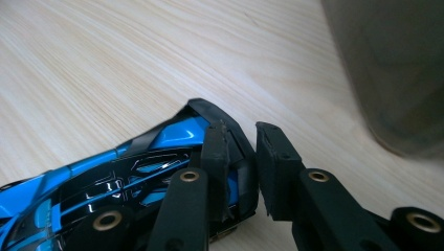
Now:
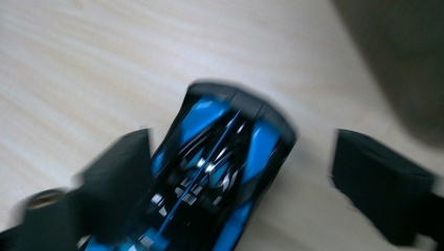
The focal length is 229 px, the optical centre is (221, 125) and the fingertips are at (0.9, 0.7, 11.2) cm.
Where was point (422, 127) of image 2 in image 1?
[387, 132]
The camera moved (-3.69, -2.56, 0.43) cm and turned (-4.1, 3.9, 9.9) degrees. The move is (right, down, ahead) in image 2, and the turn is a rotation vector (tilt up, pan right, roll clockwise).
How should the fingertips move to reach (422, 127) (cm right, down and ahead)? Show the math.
Same point in image 1: (387, 132)
Lens distortion: small
Without the rotation = (387, 132) rotated by (4.1, -3.9, -9.9) degrees = (362, 90)
Disparity in x = 362 - 422 = -60 px
Pixels from centre = 362 - 221 = 141 px
Depth = (focal length × move right - pixels from centre × move ahead) / disparity = (229 × (-3.69) - 141 × 0.43) / (-60) = (-845.01 - 60.63) / (-60) = -905.64 / (-60) = 15.1 cm
Right of the camera = (x - centre x) × depth / focal length = (422 - 221) × 15.1 / 229 = 13.3 cm
Down from the camera = (y - centre y) × depth / focal length = (127 - 125) × 15.1 / 229 = 0.1 cm
From the fingertips = (right, down, depth) - fingertips = (13.3, 0.1, 15.1) - (0.9, 0.7, 11.2) = (12.4, -0.6, 3.9) cm
Would the fingertips close on that exact spot? no
